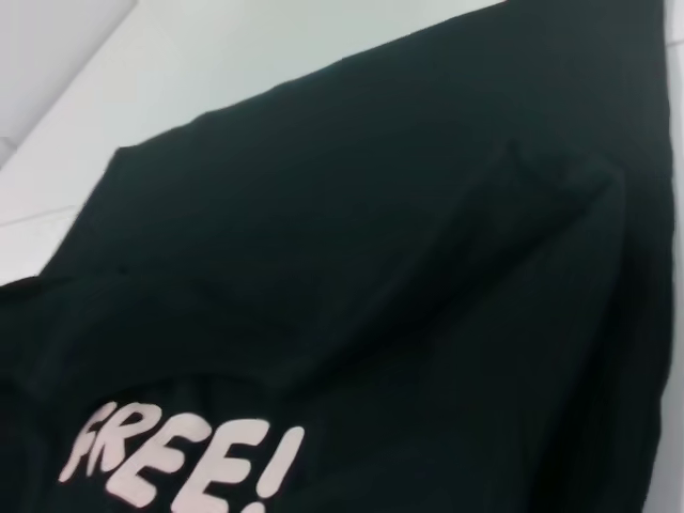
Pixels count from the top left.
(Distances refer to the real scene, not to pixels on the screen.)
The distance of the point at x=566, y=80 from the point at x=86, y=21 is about 939 mm.
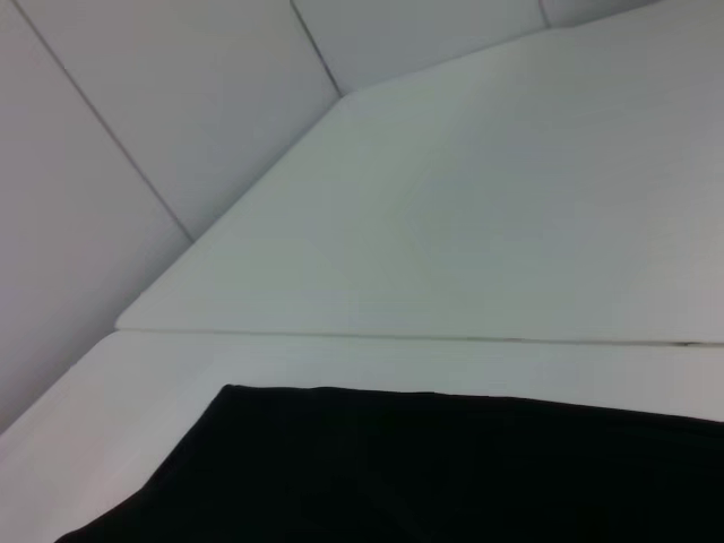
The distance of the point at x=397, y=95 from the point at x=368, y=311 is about 562 mm.
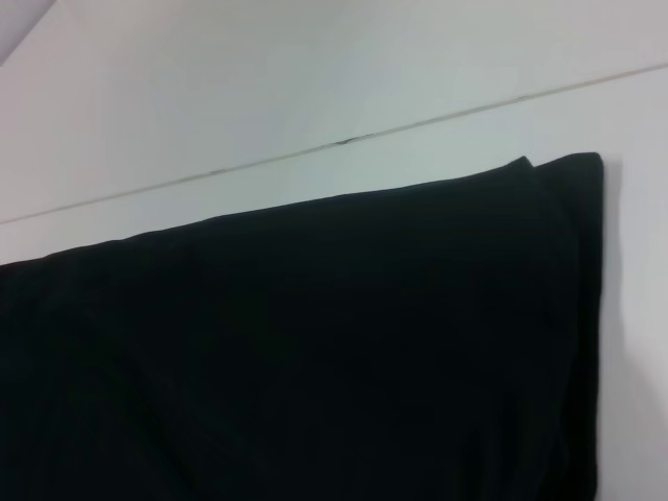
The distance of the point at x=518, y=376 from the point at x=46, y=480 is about 255 mm.
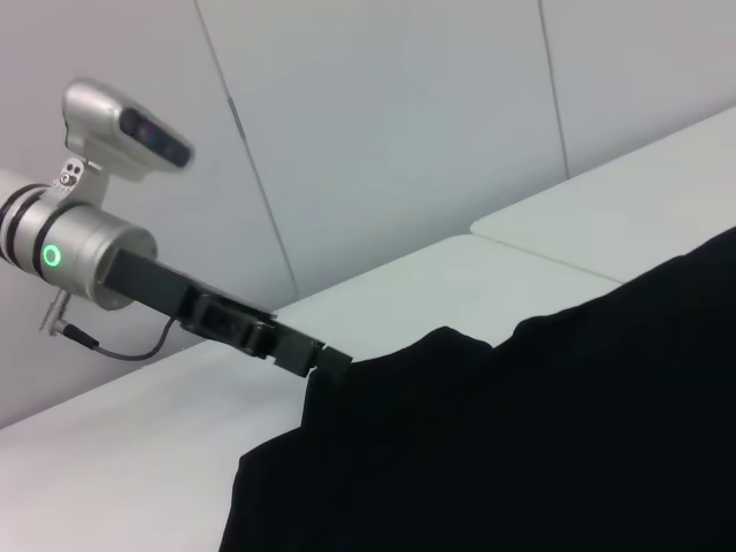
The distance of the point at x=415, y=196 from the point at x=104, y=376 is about 419 mm.
